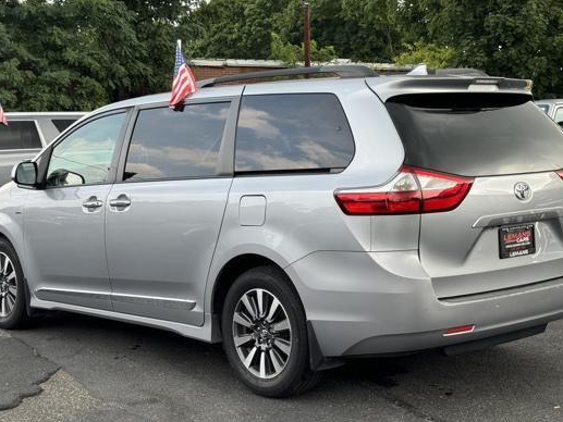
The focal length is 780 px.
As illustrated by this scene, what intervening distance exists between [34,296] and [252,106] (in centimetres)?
247

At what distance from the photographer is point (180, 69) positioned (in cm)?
546

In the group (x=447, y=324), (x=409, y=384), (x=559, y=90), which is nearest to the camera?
(x=447, y=324)

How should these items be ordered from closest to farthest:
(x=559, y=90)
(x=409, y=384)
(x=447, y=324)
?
(x=447, y=324), (x=409, y=384), (x=559, y=90)

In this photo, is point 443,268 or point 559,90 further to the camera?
point 559,90

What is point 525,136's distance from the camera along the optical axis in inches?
170

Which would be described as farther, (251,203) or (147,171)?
(147,171)

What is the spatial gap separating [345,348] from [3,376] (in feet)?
7.44

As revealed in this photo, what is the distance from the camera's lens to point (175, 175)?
4.83 meters

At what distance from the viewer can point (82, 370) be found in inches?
195

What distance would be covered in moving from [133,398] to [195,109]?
5.92ft

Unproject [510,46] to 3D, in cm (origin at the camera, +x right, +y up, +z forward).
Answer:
(609, 440, 2072)

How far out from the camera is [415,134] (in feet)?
12.8

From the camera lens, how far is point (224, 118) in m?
4.70

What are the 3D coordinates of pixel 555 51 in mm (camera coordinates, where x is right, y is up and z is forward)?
(7478, 4347, 21172)

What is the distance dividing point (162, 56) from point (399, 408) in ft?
59.9

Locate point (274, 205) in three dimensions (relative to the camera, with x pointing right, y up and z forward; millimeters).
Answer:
(-35, 32, 4142)

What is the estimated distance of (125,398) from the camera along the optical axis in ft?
14.3

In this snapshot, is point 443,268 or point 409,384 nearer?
point 443,268

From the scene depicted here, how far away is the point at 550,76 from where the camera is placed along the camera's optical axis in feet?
72.3

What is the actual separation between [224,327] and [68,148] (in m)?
2.14

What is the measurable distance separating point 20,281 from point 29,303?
0.21m

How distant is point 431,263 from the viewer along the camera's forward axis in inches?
149
